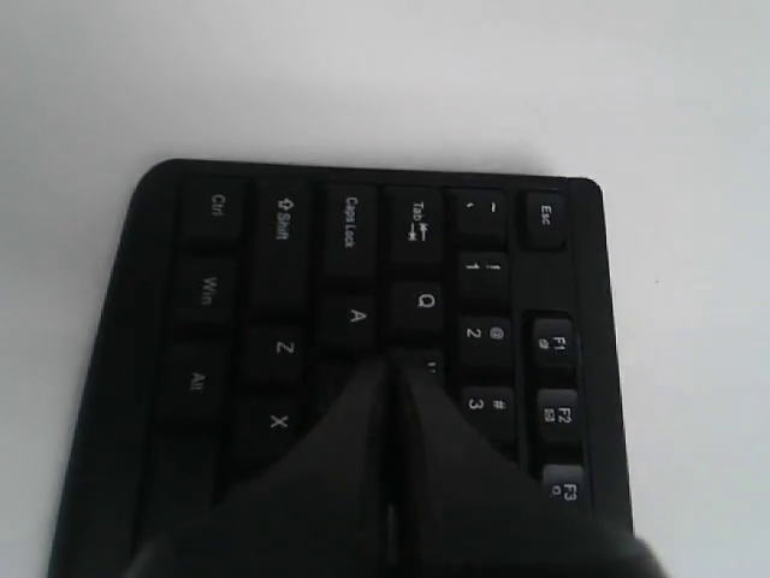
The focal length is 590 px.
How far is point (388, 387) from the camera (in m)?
0.101
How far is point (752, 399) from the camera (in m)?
0.190
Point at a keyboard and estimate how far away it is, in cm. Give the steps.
Position in the image: (262, 276)
Opposite edges: (88, 373), (612, 324)
Size in pixels = √((612 - 88)² + (373 - 324)²) = 526 px
True size ≈ 14.3 cm
Distance = focal length · true size / size in pixels = 590 · 14.3 / 526 = 16.0 cm
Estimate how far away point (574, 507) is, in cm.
15.1
